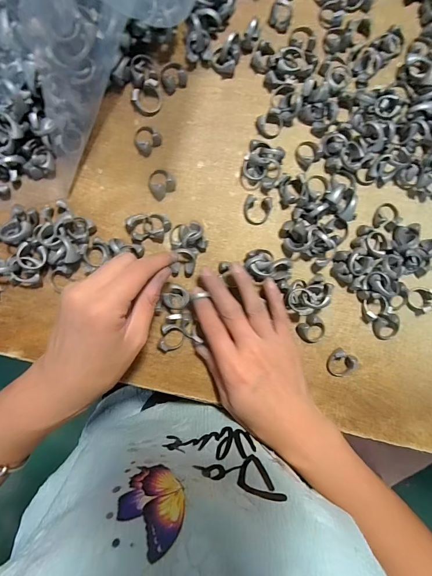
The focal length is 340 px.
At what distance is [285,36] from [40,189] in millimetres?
263

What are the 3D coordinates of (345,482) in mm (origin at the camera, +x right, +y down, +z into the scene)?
(106, 159, 275)

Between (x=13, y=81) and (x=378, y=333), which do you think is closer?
(x=13, y=81)

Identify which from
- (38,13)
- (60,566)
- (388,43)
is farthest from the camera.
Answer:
(388,43)

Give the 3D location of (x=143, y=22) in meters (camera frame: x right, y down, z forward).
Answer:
(-0.057, -0.210, 0.265)

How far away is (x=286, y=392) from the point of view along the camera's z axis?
27.2 centimetres

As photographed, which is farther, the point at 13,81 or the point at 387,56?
the point at 387,56

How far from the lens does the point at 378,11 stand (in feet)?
1.020

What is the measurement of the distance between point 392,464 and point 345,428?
0.887 m

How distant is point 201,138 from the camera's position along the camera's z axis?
30.6cm

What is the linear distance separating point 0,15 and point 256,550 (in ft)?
1.286

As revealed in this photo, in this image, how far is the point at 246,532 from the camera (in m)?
0.181

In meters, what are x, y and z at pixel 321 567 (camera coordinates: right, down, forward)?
(0.055, 0.144, 0.173)

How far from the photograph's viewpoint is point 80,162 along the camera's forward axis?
0.974 ft

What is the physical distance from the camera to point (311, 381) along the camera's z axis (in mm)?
316

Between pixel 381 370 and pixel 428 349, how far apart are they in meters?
0.051

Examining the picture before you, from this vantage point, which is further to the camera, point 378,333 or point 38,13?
point 378,333

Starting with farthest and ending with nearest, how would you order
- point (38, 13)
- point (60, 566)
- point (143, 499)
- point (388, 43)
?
point (388, 43) → point (38, 13) → point (143, 499) → point (60, 566)

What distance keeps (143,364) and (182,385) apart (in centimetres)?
4.1

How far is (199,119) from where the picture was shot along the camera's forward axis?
1.001ft

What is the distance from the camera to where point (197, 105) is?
30.5 centimetres

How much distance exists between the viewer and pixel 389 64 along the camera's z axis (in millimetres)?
316

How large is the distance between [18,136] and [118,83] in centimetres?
9.7
